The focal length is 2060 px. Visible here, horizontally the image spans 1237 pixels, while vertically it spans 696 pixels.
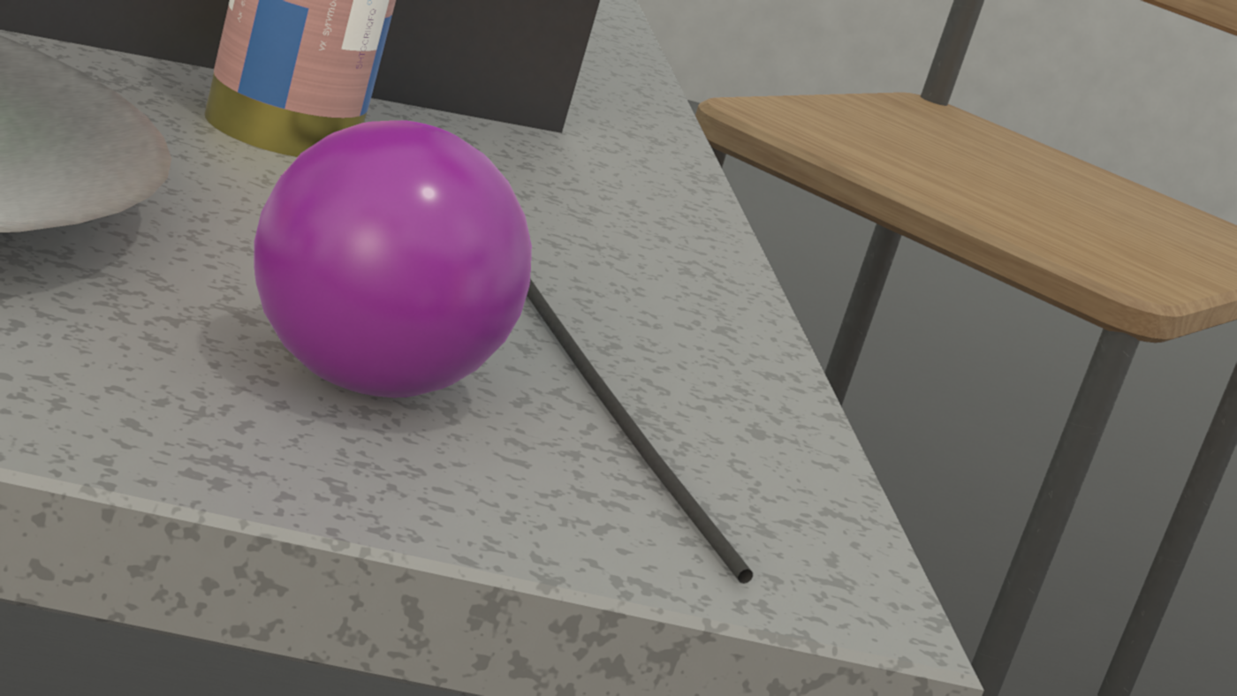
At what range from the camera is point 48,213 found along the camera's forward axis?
0.511 meters

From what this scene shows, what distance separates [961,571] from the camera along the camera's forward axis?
7.019 feet

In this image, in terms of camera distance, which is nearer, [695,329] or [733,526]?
[733,526]

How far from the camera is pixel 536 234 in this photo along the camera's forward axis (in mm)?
666

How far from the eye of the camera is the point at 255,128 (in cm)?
66.5

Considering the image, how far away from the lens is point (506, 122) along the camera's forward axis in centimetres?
78.9

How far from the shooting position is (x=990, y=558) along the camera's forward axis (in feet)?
7.198

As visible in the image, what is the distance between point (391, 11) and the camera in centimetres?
67.4

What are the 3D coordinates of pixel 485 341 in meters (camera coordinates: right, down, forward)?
(-0.031, -0.002, 0.484)

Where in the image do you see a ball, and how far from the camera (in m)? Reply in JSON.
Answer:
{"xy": [392, 259], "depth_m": 0.464}

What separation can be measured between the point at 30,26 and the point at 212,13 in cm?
6.3

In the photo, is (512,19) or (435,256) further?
(512,19)

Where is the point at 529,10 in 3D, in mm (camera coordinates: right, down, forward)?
(-33, -127, 773)

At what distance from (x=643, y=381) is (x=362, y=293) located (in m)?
0.123

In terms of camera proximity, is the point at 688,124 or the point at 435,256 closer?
the point at 435,256

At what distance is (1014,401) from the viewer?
8.955 ft

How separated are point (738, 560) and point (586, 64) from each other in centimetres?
49.6

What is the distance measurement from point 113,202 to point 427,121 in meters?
0.250
